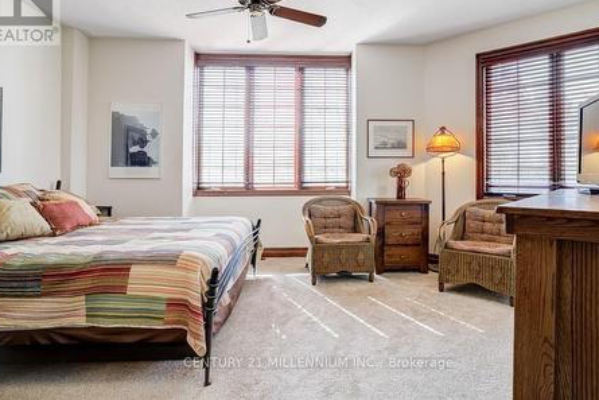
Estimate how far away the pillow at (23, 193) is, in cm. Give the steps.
Edge pixels: (4, 186), (39, 199)
Physical size ≈ 29.4 cm
Size in the image = √((39 − 4)² + (199 − 186)²) = 37 px
Focal length ≈ 370 px
Distance = focal length × physical size / size in the image = 370 × 29.4 / 37 = 294.0 cm
